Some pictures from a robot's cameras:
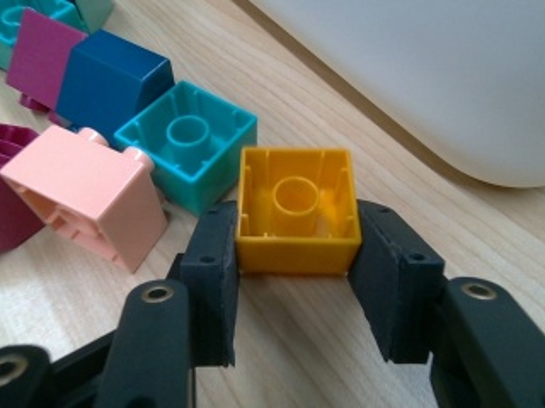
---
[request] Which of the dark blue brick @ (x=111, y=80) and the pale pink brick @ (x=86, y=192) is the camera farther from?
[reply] The dark blue brick
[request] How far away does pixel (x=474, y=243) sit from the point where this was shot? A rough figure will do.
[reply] 121mm
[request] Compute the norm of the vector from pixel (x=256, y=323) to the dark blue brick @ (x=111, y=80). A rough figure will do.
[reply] 87mm
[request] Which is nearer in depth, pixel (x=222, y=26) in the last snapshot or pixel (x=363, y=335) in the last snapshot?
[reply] Pixel (x=363, y=335) in the last snapshot
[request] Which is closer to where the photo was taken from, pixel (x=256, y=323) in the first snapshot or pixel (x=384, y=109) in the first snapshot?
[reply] Pixel (x=256, y=323) in the first snapshot
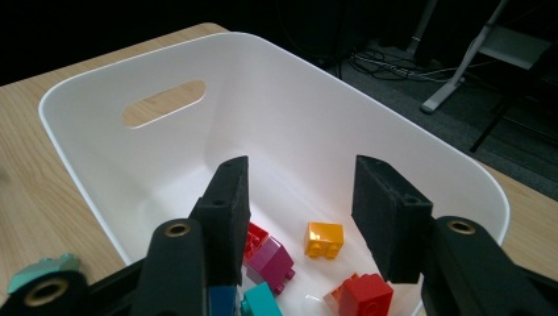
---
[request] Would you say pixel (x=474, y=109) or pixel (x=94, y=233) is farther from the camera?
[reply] Pixel (x=474, y=109)
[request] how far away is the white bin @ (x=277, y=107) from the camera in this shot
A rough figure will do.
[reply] 283mm
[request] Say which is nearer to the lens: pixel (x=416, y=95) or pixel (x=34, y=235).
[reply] Pixel (x=34, y=235)
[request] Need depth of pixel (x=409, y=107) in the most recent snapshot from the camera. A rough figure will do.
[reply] 1604mm
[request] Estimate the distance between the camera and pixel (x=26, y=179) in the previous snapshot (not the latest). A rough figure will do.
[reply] 90mm
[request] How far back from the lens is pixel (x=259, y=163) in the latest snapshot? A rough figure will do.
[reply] 343mm
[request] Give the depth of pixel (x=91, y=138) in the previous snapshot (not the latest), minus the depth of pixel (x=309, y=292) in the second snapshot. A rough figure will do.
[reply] -151mm
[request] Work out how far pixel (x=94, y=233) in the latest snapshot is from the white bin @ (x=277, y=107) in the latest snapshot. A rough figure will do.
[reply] 215mm
